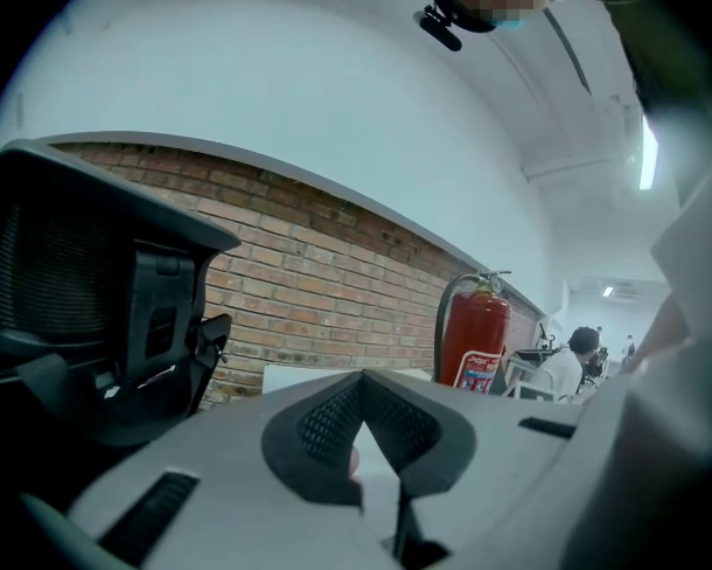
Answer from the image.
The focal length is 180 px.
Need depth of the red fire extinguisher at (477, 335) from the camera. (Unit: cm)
About 27.9 cm.

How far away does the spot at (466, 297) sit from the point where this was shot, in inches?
12.4 in or so.

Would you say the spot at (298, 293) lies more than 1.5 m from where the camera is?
No.

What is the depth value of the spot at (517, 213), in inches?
That's 45.7 in.

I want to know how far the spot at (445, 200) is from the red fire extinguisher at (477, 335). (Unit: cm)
Somewhere around 70.0 cm.

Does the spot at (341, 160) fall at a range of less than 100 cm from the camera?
Yes.

